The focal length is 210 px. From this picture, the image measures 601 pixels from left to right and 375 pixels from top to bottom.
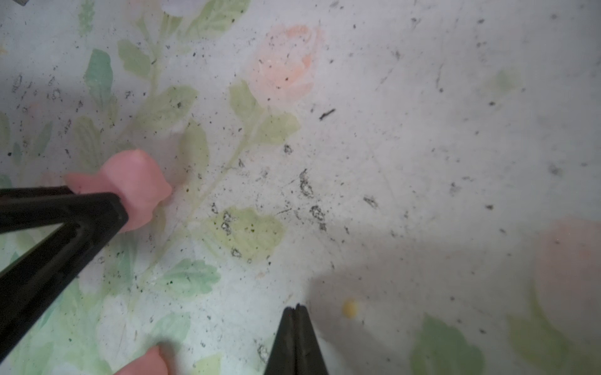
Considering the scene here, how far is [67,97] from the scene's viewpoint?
18.2 centimetres

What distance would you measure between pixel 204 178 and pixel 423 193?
0.398 feet

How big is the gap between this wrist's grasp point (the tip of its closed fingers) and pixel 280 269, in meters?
0.025

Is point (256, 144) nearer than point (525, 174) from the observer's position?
No

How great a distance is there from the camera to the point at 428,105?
3.86 inches

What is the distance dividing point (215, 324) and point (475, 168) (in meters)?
0.151

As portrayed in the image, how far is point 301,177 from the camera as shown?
114mm

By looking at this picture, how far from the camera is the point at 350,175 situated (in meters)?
0.106

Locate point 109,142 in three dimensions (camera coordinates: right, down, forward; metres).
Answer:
(-0.142, -0.041, 0.162)

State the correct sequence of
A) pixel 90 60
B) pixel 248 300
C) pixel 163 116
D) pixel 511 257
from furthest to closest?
pixel 90 60
pixel 163 116
pixel 248 300
pixel 511 257

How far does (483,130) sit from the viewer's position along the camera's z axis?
0.298ft

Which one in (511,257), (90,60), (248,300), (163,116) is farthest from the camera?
(90,60)

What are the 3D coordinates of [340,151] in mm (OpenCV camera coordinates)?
(23, -23, 109)

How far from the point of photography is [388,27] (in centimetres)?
10.6

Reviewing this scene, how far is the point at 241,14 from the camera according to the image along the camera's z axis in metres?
0.134

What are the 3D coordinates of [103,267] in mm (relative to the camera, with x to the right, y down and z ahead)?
(-139, 47, 153)

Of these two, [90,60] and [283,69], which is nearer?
[283,69]

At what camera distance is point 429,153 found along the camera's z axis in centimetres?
9.6

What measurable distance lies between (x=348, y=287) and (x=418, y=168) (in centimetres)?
6.2

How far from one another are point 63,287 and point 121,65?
0.159 metres

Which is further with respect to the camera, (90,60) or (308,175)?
(90,60)

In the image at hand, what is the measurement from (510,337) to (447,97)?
0.096 meters

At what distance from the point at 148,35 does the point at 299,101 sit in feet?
0.443

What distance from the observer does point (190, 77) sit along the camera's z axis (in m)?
0.142

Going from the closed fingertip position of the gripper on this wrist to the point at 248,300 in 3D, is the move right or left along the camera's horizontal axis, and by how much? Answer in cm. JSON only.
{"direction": "left", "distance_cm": 2.4}

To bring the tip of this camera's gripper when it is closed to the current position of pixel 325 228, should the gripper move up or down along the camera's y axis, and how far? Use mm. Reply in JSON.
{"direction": "up", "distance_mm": 36}

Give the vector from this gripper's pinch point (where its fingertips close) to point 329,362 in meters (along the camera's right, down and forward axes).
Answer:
(0.018, 0.024, 0.008)
